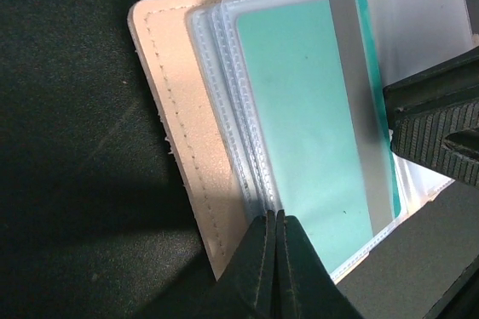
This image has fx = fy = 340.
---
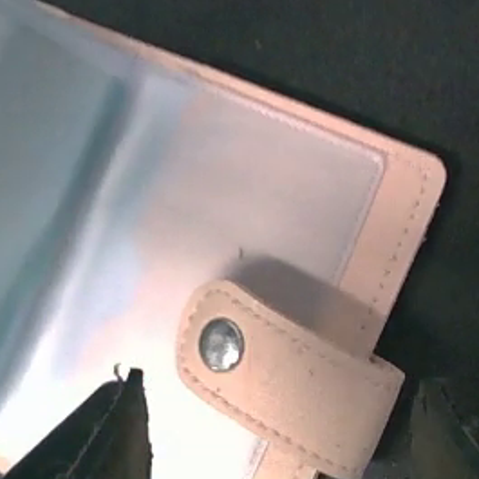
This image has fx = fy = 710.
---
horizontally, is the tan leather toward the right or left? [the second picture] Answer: right
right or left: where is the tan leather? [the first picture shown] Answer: left
